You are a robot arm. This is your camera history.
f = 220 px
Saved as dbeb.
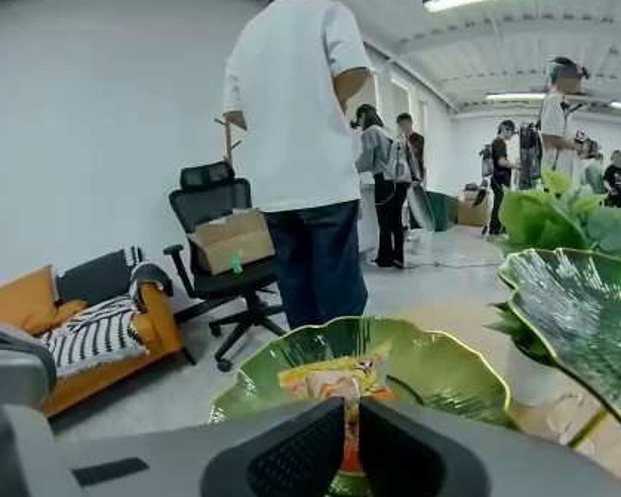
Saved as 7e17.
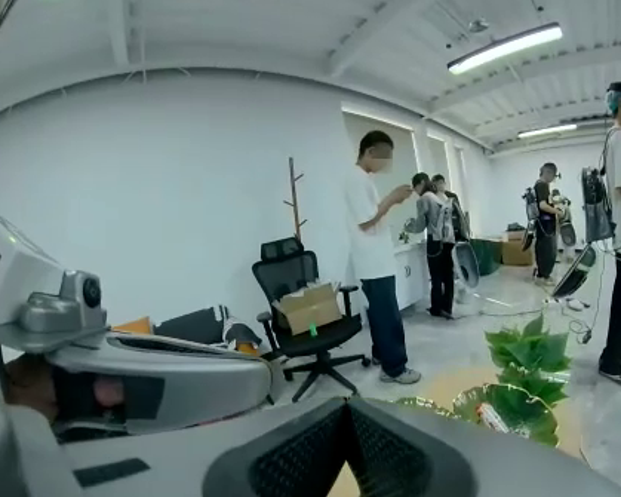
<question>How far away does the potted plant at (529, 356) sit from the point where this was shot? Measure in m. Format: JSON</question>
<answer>{"answer_m": 0.29}</answer>
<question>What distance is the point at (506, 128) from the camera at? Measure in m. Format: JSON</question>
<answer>{"answer_m": 3.18}</answer>
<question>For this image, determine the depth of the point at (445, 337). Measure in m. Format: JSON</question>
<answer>{"answer_m": 1.60}</answer>
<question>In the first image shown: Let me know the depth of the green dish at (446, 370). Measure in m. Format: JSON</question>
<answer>{"answer_m": 0.13}</answer>
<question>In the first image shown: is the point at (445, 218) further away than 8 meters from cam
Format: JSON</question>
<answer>{"answer": false}</answer>
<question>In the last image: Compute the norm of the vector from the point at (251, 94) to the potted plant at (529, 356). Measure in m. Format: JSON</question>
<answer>{"answer_m": 2.66}</answer>
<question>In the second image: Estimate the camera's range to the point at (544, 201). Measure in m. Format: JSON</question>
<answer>{"answer_m": 1.92}</answer>
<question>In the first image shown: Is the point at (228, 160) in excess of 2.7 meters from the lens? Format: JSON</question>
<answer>{"answer": false}</answer>
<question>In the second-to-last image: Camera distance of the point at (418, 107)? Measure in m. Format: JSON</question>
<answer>{"answer_m": 3.72}</answer>
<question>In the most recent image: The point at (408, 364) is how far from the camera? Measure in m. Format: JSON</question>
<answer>{"answer_m": 1.39}</answer>
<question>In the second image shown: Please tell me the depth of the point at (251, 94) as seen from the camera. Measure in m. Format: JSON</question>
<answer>{"answer_m": 2.03}</answer>
